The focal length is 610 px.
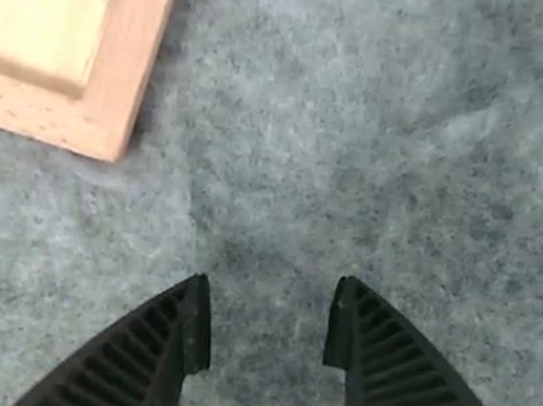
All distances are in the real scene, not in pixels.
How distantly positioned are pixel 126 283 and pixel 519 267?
0.275 ft

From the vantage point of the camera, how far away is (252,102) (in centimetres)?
12.3

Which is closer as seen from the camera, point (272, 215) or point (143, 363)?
point (143, 363)

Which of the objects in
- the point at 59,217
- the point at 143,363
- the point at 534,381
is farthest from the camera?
the point at 534,381

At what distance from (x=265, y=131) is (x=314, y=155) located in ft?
0.037

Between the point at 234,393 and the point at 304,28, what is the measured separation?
3.00 inches

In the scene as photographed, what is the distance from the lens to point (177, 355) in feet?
0.333

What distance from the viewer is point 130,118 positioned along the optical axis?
110 mm

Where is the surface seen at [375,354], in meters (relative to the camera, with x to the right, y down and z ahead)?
(0.018, 0.026, 0.105)

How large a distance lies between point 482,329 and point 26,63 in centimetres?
10.8

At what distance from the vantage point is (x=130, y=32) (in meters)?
0.109

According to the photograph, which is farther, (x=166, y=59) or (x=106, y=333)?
(x=166, y=59)

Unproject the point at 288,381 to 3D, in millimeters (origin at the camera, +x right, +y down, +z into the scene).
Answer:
(3, 37, 127)

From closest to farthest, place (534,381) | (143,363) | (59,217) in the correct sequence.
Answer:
(143,363), (59,217), (534,381)

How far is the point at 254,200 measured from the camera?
124 millimetres

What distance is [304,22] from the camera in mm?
123

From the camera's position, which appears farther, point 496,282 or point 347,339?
point 496,282

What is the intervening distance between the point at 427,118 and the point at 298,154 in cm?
2.8

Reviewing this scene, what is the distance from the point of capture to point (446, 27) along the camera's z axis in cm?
12.8

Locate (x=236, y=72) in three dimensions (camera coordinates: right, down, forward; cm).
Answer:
(-0.7, -2.6, 12.2)

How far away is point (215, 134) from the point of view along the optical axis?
12.2 cm

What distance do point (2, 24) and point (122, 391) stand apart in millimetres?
70

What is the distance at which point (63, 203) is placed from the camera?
0.384 ft
